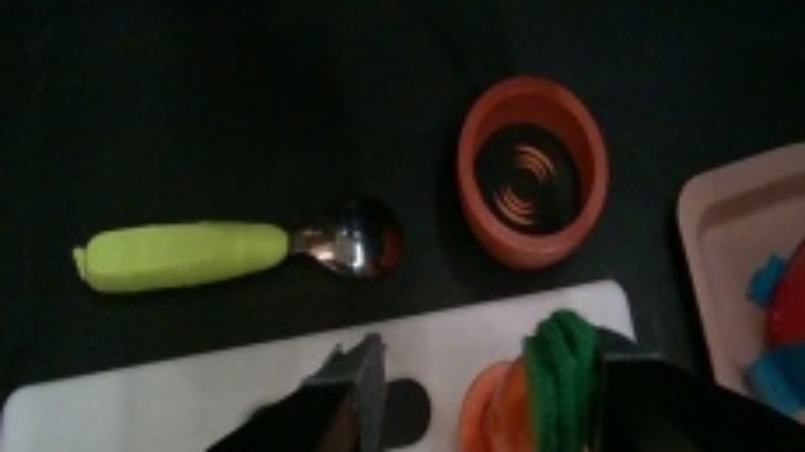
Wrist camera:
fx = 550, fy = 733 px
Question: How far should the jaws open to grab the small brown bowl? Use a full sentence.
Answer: The estimated width of the small brown bowl is 2.6in.

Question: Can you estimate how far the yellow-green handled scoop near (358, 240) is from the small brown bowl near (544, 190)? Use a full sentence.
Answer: The estimated distance from the yellow-green handled scoop near (358, 240) to the small brown bowl near (544, 190) is 3.5in.

